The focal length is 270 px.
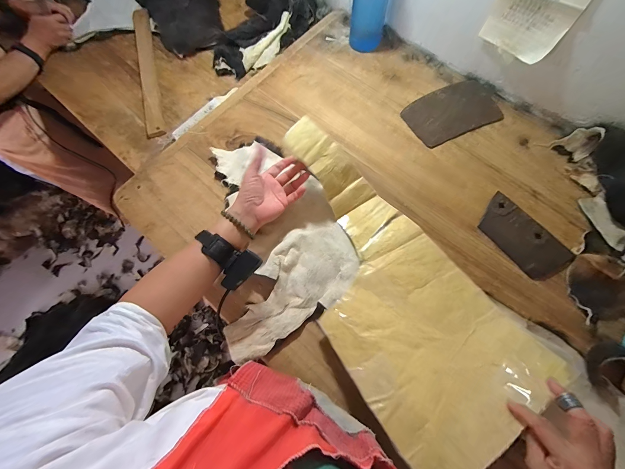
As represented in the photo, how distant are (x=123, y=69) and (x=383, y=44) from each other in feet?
2.430

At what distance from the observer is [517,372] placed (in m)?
0.399

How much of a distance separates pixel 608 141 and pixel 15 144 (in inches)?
60.38

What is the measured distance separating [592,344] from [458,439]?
0.299 metres

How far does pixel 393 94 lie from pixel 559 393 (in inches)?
24.93

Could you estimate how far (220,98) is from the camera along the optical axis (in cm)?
71.1

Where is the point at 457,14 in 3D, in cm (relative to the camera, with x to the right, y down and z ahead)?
(31.6, -47.8, 59.4)

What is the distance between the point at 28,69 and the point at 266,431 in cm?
109.6

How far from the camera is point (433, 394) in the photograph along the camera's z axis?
0.392 meters

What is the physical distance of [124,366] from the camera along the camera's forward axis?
0.904 ft

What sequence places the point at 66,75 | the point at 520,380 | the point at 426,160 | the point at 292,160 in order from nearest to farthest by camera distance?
the point at 520,380 → the point at 292,160 → the point at 426,160 → the point at 66,75

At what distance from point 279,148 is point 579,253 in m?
0.625

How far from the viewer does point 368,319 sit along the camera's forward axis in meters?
0.455

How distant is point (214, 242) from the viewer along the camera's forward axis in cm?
42.9

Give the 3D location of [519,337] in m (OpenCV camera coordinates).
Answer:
(0.329, 0.163, 0.435)

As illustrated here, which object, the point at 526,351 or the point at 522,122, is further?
the point at 522,122

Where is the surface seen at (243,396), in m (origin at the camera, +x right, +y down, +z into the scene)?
(-0.070, 0.162, 0.274)

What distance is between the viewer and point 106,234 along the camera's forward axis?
1656 millimetres

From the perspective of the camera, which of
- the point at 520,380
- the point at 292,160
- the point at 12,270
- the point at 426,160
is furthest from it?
the point at 12,270

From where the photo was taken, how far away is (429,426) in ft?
1.212

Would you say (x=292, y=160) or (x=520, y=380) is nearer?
(x=520, y=380)

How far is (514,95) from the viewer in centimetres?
62.0

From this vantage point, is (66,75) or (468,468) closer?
(468,468)
